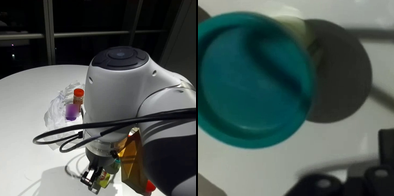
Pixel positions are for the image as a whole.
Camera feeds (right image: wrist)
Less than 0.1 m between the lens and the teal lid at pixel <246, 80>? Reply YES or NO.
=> NO
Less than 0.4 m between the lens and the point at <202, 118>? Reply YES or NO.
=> YES
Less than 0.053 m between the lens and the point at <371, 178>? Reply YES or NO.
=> NO
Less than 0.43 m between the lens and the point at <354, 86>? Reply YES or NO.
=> YES
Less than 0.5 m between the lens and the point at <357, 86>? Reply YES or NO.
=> YES
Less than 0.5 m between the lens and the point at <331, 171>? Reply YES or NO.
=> YES
